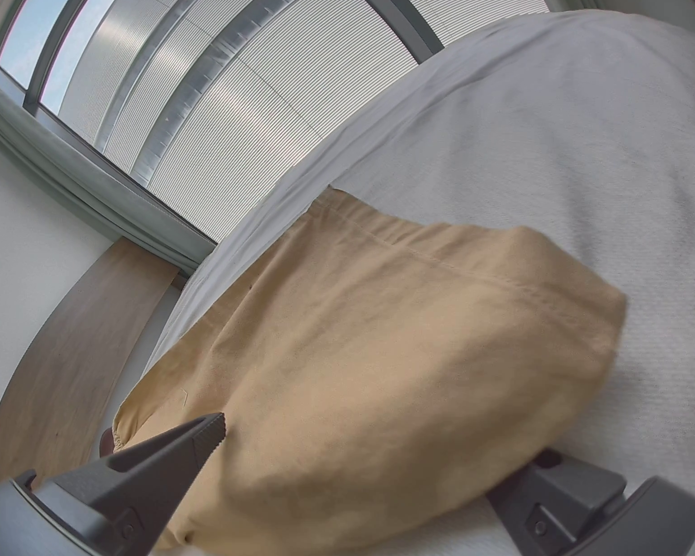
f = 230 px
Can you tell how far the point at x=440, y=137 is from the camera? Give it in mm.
199 mm.

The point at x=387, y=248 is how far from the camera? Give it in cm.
12.8 cm.

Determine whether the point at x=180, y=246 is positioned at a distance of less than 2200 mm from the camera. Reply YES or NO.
YES.

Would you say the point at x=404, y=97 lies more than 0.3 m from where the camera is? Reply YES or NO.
YES.

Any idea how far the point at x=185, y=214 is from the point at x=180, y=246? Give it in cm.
18.3 cm.

